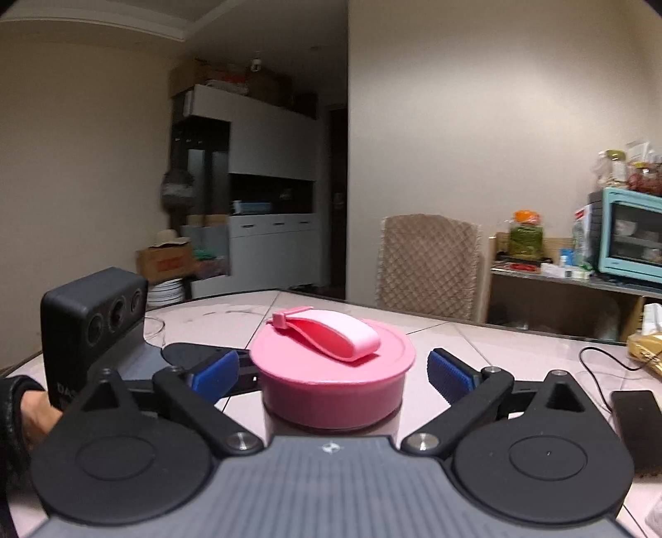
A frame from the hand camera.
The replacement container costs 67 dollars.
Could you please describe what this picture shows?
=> A two-jawed gripper is positioned around a pink-lidded container on a white tabletop, with a chair, a shelf holding jars and a light blue oven-like appliance, and white cabinets in the background.
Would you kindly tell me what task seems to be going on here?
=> The gripper seems to be getting ready to grasp the pink-lidded container.
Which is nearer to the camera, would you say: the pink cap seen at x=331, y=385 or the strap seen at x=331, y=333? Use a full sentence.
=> Between the strap seen at x=331, y=333 and the pink cap seen at x=331, y=385, the nearer to the camera turns out to be the pink cap.
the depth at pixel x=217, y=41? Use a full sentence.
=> Measured from the camera, pixel x=217, y=41 is 1695 mm away.
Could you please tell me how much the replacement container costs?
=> The replacement container costs 67 dollars.
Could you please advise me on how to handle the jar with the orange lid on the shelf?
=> Hold its body firmly, keeping it upright.
